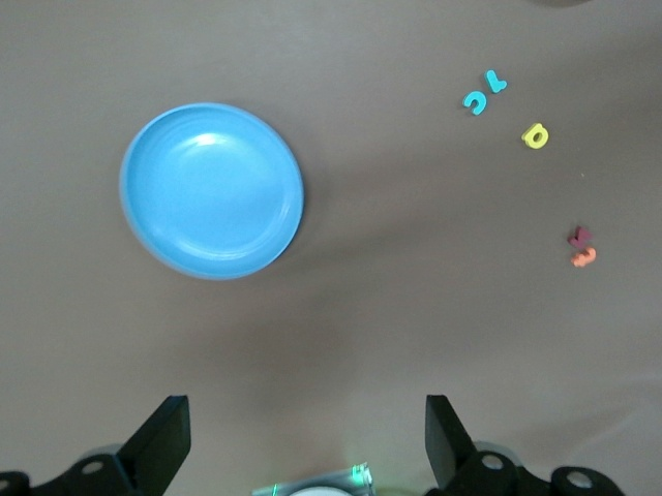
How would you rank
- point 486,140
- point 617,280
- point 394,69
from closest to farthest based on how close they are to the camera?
point 394,69
point 486,140
point 617,280

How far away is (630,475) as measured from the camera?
2.263 feet

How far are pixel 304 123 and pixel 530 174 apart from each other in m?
0.28

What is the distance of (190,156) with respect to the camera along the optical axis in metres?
0.44

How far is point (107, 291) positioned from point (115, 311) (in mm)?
28

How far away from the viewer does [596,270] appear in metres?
0.54

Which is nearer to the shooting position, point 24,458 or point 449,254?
point 449,254

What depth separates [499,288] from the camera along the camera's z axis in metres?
0.54

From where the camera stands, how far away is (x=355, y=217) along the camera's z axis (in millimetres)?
490

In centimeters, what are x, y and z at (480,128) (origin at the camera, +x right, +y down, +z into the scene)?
(17.0, -14.4, 46.4)

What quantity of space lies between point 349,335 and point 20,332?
426mm

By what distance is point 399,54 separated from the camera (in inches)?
16.91

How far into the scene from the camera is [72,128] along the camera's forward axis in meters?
0.43

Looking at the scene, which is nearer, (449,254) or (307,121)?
(307,121)

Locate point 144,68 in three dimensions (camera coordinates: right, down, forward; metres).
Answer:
(-0.199, -0.193, 0.416)

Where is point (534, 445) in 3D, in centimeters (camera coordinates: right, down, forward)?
(32.6, 31.6, 64.8)

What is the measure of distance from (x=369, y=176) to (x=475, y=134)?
0.13 meters

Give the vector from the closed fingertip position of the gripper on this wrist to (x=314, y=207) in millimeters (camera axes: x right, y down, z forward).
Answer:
(-13, -117, 318)

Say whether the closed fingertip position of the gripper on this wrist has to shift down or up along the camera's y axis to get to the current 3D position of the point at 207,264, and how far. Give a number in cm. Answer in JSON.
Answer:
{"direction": "up", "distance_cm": 4.8}

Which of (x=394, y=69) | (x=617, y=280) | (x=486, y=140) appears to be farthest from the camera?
(x=617, y=280)

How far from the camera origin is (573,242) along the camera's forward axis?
522 mm

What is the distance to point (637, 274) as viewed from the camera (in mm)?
549

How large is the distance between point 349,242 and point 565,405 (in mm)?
444

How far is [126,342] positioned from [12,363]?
0.15 m

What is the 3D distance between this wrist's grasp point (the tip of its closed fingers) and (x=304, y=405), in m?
0.45

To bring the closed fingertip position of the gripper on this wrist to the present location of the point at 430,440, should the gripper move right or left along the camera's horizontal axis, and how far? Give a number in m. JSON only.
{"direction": "right", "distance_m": 0.045}
